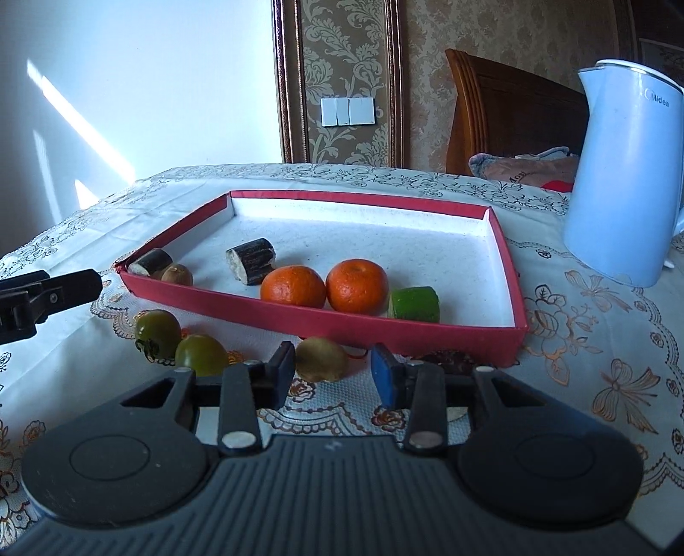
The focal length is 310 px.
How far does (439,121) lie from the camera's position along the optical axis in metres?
1.057

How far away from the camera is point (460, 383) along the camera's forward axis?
8.3 centimetres

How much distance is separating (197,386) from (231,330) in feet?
0.443

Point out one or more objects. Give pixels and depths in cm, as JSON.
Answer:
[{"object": "red tray", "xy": [265, 314], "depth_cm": 19.8}, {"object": "desk", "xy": [590, 341], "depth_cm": 17.2}]

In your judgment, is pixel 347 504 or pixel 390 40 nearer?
pixel 347 504

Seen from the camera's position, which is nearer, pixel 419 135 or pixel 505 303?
pixel 505 303

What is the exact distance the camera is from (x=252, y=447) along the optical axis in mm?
54

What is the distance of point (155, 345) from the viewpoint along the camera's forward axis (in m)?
0.180

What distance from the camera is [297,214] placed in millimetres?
364

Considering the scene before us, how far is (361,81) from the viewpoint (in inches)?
33.73

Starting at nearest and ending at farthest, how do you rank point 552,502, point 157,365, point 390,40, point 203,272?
point 552,502 < point 157,365 < point 203,272 < point 390,40

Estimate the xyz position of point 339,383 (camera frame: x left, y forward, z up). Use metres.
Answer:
(-0.004, 0.174, -0.064)

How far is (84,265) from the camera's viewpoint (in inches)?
12.39

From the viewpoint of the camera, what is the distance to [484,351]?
16.4cm

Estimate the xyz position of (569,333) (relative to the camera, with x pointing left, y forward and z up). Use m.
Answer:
(-0.174, 0.184, -0.046)

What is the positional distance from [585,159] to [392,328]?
0.990 feet

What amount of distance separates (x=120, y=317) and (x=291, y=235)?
192 millimetres

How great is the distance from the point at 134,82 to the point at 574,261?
3.584ft
